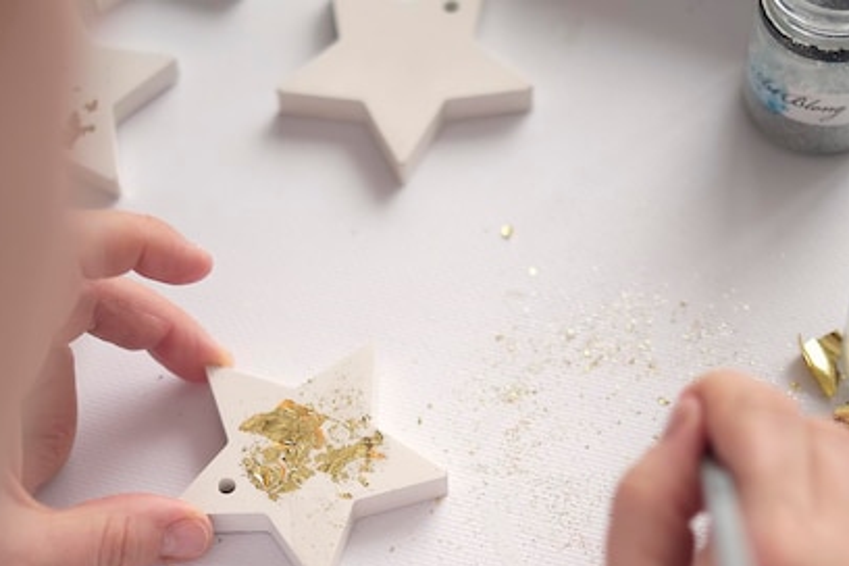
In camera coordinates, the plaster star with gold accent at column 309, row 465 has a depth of 61 cm.
